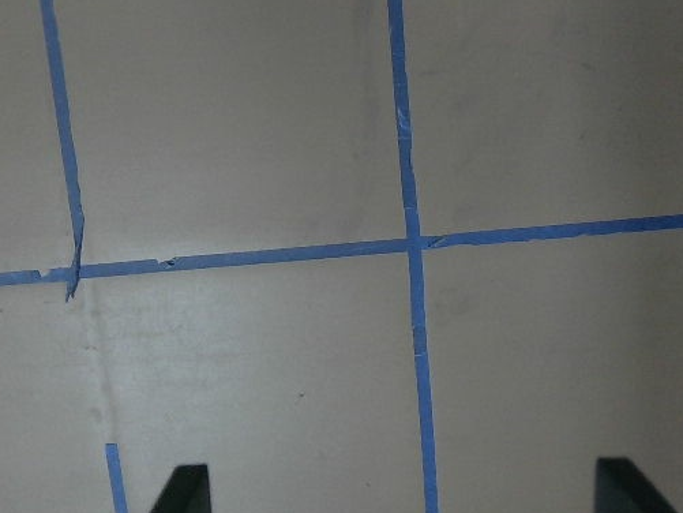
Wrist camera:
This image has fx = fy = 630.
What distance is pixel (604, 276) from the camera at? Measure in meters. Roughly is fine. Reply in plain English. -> From the lens, pixel (604, 276) is about 0.46 meters away.
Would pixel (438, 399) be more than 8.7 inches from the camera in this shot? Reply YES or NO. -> YES
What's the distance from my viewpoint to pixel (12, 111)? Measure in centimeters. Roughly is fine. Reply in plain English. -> Pixel (12, 111) has a depth from the camera of 46 centimeters.
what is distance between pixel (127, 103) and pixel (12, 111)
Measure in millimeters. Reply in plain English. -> The 3D distance between pixel (127, 103) and pixel (12, 111) comes to 84 millimeters.
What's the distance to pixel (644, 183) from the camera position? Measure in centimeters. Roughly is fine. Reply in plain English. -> Along the camera's viewing axis, pixel (644, 183) is 45 centimeters out.
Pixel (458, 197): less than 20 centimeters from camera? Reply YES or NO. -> NO
